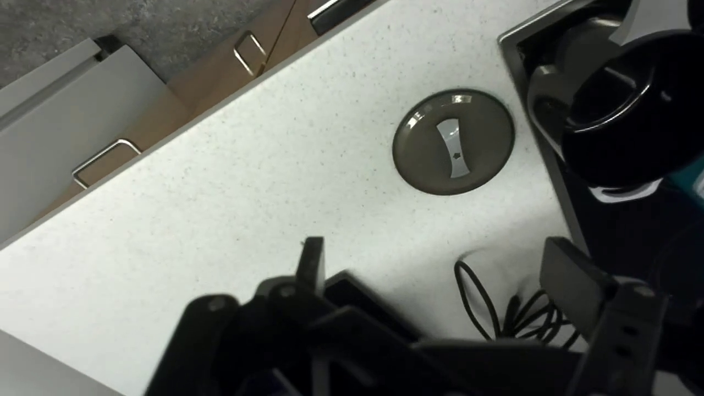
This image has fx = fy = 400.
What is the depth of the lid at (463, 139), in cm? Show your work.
Actual span ≈ 11.2 cm
Endpoints: (392, 152), (514, 131)
Span in the image = sqrt((514 - 392)^2 + (152 - 131)^2) = 124 px
Depth = focal length * actual span / span in the image = 400 * 11.2 / 124 = 36.1 cm
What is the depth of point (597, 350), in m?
0.084
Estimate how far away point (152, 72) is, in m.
1.230
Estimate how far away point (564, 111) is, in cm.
28.2
